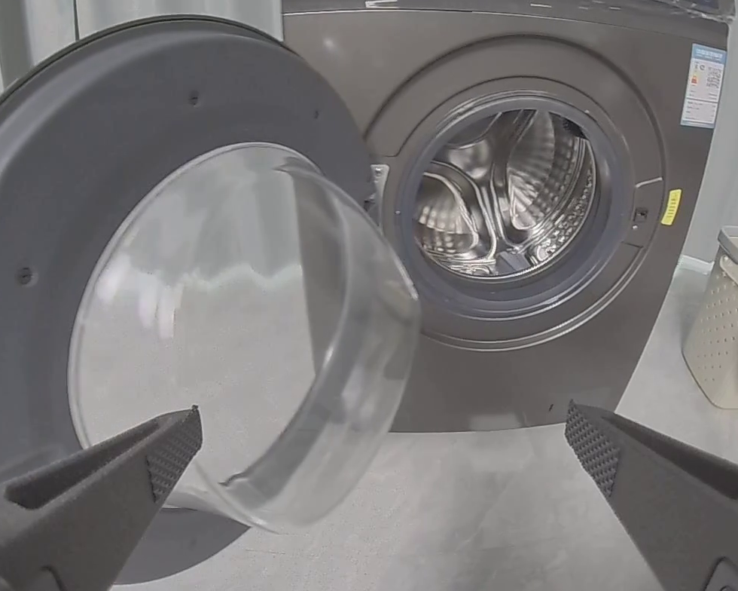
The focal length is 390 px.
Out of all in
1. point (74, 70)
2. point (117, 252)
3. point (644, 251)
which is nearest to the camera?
point (74, 70)

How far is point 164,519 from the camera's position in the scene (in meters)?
0.26

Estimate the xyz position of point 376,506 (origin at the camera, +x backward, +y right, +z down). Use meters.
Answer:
(-0.653, 0.012, 0.366)

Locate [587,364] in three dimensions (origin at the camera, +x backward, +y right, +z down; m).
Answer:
(-0.644, 0.383, 0.134)

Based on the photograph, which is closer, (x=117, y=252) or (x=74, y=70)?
(x=74, y=70)

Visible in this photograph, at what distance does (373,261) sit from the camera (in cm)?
35.7

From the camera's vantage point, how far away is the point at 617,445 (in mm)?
83

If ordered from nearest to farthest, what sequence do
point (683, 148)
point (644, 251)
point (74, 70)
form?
point (74, 70) < point (683, 148) < point (644, 251)

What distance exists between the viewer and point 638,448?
7.5 cm

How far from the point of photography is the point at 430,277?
1.828ft

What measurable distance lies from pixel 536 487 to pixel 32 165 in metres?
0.80

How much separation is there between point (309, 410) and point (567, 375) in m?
0.48

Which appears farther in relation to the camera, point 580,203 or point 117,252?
point 580,203

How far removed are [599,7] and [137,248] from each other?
51.3 centimetres

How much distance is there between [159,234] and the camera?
0.654 feet

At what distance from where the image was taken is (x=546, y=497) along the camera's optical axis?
63.8 cm

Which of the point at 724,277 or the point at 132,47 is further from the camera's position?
the point at 724,277

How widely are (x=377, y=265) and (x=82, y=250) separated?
0.805 feet

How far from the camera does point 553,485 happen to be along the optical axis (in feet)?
2.15

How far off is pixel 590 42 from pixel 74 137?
0.50 m

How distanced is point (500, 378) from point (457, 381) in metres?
0.07

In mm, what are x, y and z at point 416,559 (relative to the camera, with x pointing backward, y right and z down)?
(-572, 72, 421)

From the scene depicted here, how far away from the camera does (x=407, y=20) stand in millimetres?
357
